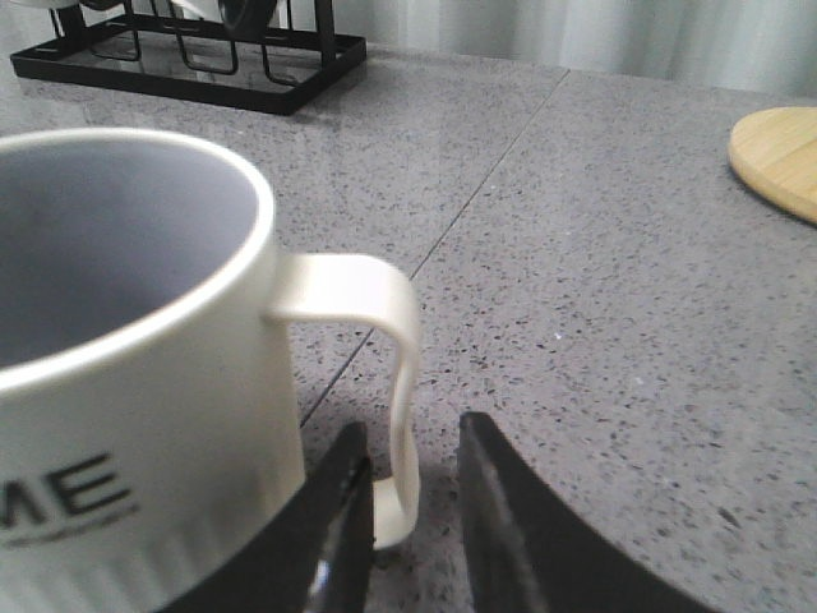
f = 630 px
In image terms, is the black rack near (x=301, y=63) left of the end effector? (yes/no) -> yes
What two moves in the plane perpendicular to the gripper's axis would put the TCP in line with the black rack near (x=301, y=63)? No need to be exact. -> left by 8 cm and up by 7 cm
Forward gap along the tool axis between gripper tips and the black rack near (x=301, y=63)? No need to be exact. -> approx. 40 cm
